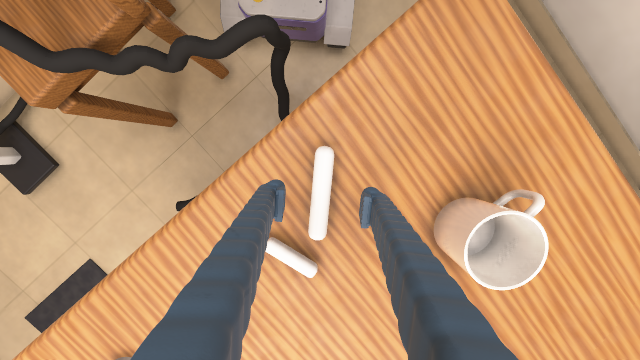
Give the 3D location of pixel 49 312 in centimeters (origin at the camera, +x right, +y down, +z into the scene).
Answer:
(-137.9, 67.5, 119.9)

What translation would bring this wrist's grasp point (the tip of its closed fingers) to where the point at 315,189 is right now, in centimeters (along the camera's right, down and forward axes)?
(-1.0, -1.5, 3.1)

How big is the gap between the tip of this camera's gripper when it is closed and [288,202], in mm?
78

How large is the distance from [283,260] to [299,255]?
0.97 inches

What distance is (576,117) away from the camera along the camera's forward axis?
34.1 centimetres

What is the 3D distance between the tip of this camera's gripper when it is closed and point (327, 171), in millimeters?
48

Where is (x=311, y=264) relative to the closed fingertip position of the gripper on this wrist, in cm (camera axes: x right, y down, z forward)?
(-1.6, 9.9, 5.4)

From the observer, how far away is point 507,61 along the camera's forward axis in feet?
1.084

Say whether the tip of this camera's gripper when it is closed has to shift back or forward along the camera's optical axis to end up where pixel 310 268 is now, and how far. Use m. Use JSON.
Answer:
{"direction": "forward", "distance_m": 0.050}

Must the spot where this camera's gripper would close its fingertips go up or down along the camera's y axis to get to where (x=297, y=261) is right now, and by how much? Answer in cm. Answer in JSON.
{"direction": "down", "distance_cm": 9.3}

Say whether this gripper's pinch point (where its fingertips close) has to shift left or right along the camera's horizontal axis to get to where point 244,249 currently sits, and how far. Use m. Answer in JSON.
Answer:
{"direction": "left", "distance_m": 0.041}

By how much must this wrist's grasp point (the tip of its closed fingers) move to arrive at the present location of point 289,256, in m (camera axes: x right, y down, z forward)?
(-0.049, 0.085, 0.048)

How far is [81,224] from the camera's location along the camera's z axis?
3.742ft

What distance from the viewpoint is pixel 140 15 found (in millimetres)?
565

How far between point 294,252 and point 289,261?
15 millimetres

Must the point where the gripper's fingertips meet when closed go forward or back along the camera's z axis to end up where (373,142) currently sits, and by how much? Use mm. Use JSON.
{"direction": "forward", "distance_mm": 45}

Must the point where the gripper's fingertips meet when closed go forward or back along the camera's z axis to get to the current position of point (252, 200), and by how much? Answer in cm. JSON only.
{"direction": "back", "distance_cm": 8.6}

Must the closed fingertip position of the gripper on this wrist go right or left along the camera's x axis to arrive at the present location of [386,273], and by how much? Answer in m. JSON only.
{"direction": "right", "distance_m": 0.039}

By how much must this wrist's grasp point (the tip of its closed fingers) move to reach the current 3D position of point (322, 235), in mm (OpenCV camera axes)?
(0, 52, 40)

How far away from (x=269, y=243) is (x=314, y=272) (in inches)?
3.17
